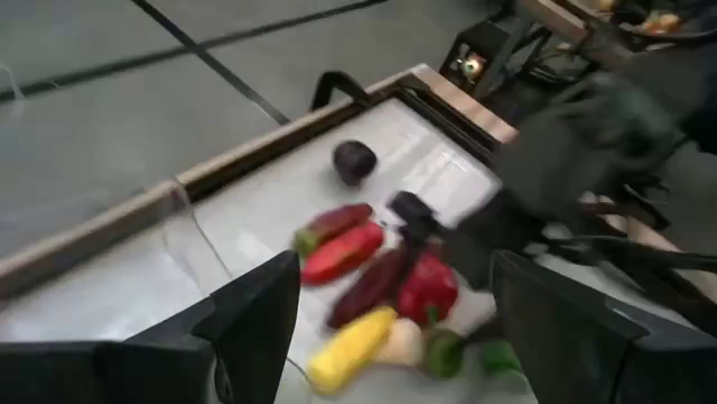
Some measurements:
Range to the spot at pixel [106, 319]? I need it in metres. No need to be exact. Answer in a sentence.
Its depth is about 0.34 m.
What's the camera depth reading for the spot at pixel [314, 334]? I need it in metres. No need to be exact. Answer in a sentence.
The depth is 0.40 m.
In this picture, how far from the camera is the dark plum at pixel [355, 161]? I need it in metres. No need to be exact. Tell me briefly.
Estimated at 0.51 m.
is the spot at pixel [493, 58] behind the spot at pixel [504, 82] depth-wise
No
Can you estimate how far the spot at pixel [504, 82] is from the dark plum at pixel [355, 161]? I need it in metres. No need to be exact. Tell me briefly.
roughly 2.40 m
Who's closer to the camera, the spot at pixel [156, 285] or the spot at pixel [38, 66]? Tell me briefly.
Should be the spot at pixel [156, 285].
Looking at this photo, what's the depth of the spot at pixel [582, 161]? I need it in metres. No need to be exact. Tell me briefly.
Roughly 0.23 m.
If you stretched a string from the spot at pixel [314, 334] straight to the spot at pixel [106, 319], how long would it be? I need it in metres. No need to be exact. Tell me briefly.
Approximately 0.20 m.
